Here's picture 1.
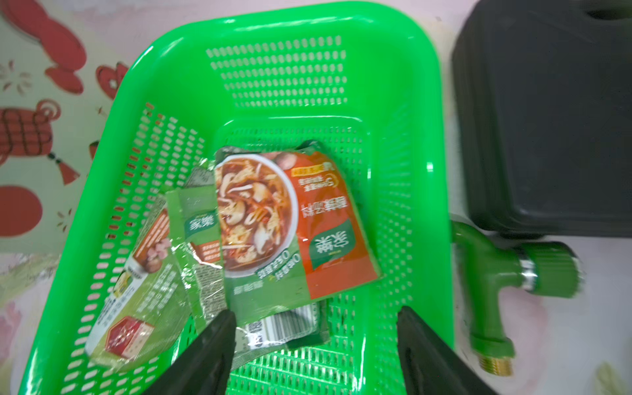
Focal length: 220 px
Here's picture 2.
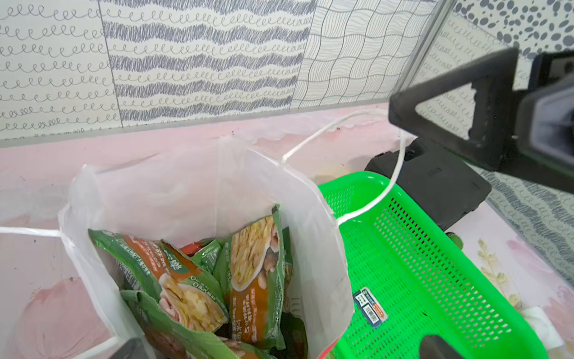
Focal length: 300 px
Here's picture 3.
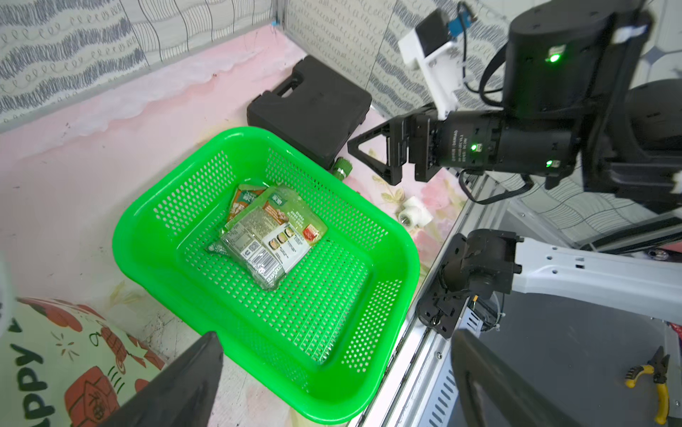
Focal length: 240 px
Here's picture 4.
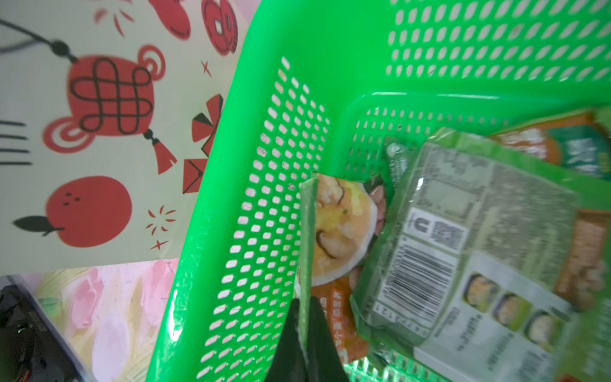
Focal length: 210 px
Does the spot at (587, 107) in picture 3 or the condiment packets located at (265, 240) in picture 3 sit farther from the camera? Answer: condiment packets located at (265, 240) in picture 3
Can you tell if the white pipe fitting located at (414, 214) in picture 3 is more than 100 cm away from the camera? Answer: no
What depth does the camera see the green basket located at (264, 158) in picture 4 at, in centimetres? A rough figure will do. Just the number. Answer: 12
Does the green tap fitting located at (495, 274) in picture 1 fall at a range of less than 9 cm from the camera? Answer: no
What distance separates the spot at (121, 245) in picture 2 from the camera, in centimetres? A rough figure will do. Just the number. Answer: 26
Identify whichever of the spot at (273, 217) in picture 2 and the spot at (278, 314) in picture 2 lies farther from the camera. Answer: spot at (273, 217) in picture 2
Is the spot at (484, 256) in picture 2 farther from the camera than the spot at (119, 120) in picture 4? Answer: yes
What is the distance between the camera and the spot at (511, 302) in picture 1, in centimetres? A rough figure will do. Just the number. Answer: 19
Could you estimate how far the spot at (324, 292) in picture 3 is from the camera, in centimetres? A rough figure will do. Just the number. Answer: 41
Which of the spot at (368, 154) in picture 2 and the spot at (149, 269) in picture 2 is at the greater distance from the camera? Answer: spot at (368, 154) in picture 2
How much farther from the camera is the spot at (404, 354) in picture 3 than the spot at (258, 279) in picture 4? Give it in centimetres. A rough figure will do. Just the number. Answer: 27
